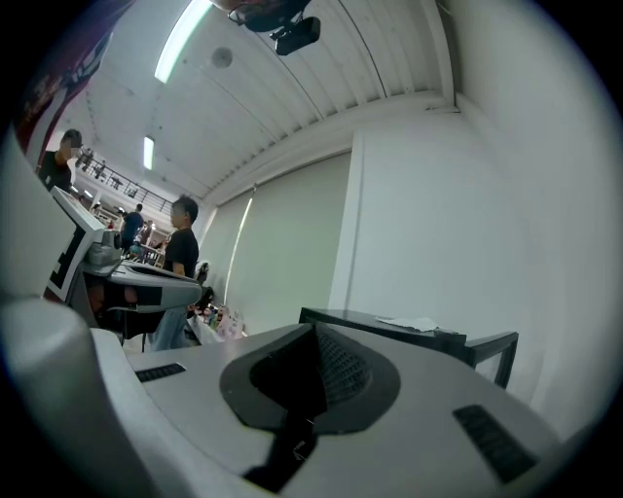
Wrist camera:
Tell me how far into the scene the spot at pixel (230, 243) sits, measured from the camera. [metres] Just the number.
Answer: 2.26
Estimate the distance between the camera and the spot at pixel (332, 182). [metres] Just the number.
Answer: 1.51
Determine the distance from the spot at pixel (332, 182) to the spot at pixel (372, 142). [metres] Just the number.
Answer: 0.57
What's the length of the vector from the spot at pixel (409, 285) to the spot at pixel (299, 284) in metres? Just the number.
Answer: 0.88
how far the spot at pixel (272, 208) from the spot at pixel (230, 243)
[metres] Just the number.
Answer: 1.00
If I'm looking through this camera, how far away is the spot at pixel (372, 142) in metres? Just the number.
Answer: 1.17
